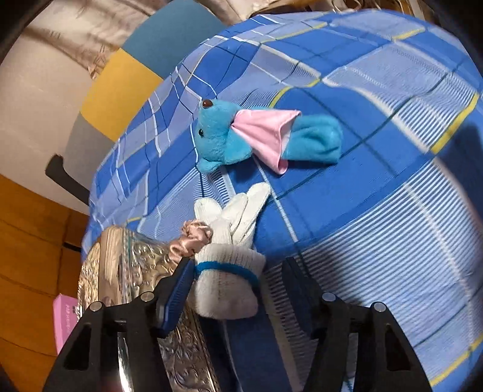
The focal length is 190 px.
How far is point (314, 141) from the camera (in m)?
0.122
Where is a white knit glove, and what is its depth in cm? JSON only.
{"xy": [229, 271], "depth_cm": 10.8}
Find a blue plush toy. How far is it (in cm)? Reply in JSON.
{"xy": [223, 139], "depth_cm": 15.6}
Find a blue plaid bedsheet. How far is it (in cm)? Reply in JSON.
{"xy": [377, 127], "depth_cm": 11.0}
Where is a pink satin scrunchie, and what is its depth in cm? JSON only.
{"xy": [193, 238], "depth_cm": 12.2}
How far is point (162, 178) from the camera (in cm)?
29.3
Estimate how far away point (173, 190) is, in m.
0.256
